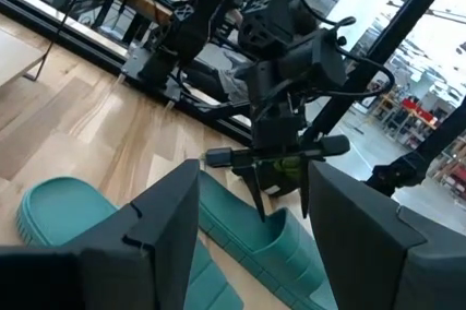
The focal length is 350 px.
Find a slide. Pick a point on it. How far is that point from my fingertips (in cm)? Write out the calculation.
Where the fingertips would meet: at (260, 178), depth ~ 11.0 cm
Slide: at (272, 246), depth ~ 43.1 cm
Forward = object depth - fingertip depth = 43.1 - 11.0 = 32.1 cm
Right of the fingertips ~ 4.5 cm
Down from the fingertips ~ 13.9 cm
Total distance = sqrt(forward**2 + right**2 + down**2) = sqrt(32.1**2 + 4.5**2 + 13.9**2) = 35.3 cm
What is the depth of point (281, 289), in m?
0.429
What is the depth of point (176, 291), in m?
0.078
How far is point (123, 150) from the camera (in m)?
0.511
